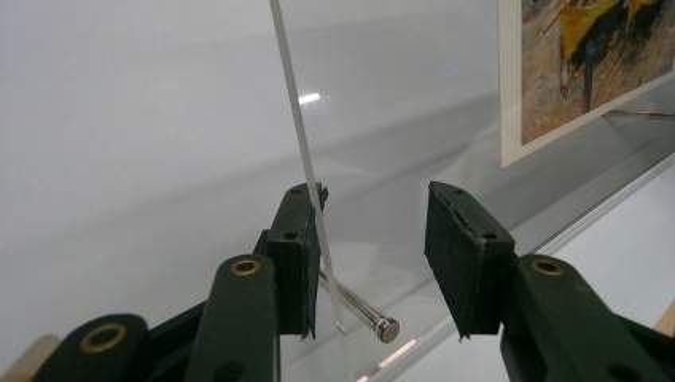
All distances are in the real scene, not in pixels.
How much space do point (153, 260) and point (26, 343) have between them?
47mm

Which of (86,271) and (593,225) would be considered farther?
(593,225)

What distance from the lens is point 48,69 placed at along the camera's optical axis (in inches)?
7.81

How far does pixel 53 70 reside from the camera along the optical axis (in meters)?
0.199

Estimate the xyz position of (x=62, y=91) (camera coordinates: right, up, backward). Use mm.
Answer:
(-153, 56, -191)

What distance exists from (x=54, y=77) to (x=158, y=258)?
13.6 cm

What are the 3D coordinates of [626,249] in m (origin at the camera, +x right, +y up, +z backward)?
(0.180, -0.036, -0.214)

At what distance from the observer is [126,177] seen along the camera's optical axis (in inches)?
6.58

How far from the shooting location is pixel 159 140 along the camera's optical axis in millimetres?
184

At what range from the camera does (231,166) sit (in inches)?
7.25

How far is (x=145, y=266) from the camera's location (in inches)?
5.66

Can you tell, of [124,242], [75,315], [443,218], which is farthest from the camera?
[124,242]

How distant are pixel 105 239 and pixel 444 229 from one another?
140mm

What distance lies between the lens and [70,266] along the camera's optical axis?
0.452ft

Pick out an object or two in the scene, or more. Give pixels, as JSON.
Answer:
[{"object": "metal pin", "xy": [363, 309]}]

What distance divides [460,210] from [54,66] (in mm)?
241

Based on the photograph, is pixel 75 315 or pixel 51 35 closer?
pixel 75 315

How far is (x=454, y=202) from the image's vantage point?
3.59 inches
